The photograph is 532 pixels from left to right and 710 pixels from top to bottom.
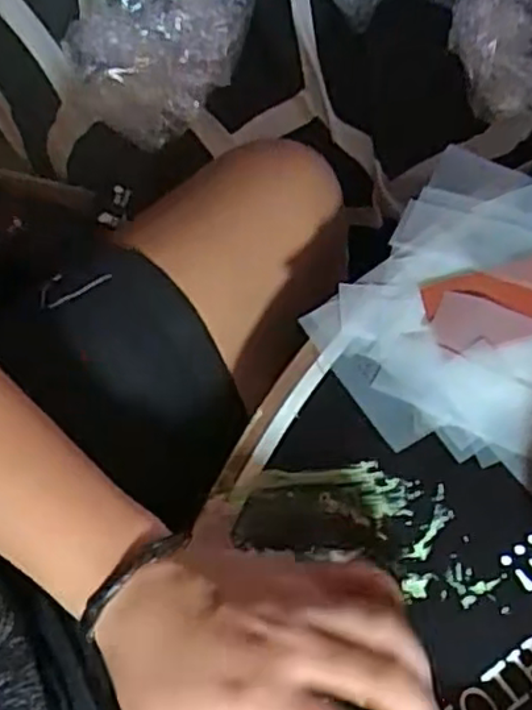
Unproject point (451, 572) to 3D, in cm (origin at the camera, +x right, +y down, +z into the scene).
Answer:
(9.9, 11.7, 40.1)

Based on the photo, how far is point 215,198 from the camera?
0.547 m

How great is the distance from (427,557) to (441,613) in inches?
1.17

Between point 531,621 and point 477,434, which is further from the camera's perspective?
point 477,434

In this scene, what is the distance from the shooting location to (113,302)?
1.624 ft

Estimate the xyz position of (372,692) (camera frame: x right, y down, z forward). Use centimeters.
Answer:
(4.4, 14.1, 31.2)

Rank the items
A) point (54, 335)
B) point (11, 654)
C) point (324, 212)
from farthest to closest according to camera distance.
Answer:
point (324, 212), point (54, 335), point (11, 654)

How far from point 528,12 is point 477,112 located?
0.155 m

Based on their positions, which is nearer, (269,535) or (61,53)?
(269,535)

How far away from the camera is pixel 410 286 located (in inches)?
18.66

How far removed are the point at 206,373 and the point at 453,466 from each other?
0.536ft

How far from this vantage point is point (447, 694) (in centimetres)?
37.3

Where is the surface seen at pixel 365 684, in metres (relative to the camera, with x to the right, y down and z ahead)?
(0.042, 0.138, 0.313)

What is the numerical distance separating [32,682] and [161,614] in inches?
2.64

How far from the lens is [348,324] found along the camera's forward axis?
46.9cm

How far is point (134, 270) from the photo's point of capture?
1.649 feet

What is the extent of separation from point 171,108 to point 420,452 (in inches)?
23.99

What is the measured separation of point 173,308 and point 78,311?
58mm

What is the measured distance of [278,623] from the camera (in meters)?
0.331

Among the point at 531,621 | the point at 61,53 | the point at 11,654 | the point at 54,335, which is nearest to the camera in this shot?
the point at 11,654

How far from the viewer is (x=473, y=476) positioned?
1.394 feet

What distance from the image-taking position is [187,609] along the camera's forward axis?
342mm

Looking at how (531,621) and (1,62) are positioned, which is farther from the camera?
(1,62)
